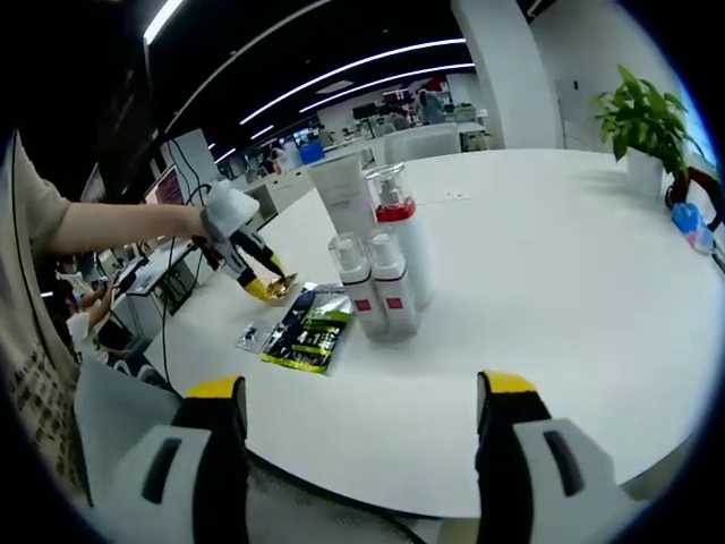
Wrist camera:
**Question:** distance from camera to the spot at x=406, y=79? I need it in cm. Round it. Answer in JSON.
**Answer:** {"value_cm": 388}

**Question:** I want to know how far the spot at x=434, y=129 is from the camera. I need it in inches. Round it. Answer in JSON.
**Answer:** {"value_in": 41}

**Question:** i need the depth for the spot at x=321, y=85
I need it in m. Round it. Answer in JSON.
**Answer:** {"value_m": 4.00}

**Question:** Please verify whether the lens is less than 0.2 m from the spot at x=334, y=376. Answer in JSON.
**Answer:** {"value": false}

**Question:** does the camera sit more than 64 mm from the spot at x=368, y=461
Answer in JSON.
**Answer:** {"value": true}

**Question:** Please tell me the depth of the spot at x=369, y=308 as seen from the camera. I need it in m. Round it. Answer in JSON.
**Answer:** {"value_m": 0.24}

